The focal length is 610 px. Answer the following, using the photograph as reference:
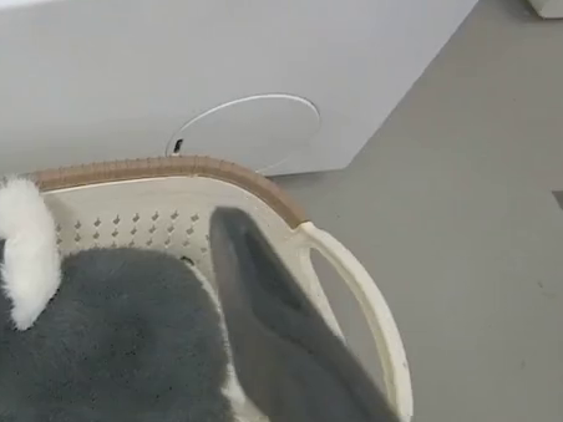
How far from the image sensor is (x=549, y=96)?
719 mm

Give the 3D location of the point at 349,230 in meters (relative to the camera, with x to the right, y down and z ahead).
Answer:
(0.054, 0.017, 0.557)

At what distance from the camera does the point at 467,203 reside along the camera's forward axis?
24.15 inches

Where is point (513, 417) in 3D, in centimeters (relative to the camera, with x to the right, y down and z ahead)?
(16.7, 15.4, 52.0)

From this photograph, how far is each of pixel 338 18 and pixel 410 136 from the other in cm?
28.1

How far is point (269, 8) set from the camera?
0.343 m

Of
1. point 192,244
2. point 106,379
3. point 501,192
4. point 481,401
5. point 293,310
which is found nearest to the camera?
point 293,310

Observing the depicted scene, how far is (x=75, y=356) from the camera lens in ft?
1.063

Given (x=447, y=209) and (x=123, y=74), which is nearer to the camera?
(x=123, y=74)

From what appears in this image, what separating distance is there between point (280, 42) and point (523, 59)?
450 mm

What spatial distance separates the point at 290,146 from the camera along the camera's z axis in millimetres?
490

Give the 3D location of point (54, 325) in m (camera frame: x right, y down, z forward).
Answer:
(-0.126, 0.066, 0.327)

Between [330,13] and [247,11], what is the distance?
0.169 ft

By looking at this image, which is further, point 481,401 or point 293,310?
point 481,401

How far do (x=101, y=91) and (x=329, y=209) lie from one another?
0.854 feet

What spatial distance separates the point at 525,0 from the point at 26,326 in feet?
2.288

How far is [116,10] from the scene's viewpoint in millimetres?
304

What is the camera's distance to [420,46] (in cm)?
42.4

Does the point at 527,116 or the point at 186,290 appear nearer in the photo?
the point at 186,290

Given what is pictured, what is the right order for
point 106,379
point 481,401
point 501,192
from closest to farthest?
point 106,379
point 481,401
point 501,192

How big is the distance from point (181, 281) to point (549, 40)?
22.62 inches

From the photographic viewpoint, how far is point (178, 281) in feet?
1.212

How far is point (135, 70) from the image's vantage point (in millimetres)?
351
